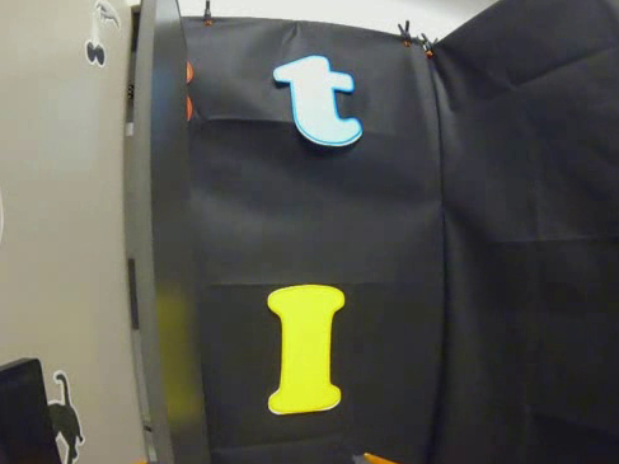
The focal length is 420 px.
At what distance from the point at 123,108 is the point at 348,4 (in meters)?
1.02

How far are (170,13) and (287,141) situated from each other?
440 millimetres

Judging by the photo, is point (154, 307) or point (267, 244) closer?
point (154, 307)

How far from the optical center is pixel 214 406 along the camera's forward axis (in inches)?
27.04

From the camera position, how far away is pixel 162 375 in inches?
11.42

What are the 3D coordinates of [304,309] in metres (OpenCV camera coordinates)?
(-0.008, 0.174, 0.788)

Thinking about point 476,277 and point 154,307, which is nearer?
point 154,307

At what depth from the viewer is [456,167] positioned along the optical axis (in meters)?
0.90

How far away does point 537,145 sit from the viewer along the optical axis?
67.5 cm

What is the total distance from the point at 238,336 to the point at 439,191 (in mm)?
604

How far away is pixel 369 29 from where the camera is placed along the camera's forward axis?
1012 mm

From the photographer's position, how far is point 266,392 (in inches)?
28.90

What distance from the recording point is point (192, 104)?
2.652ft

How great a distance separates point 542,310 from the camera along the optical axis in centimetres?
64.2

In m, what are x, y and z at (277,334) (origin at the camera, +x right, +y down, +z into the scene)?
(-0.059, 0.227, 0.762)

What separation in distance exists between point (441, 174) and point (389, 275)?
1.038ft

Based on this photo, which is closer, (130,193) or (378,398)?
(130,193)
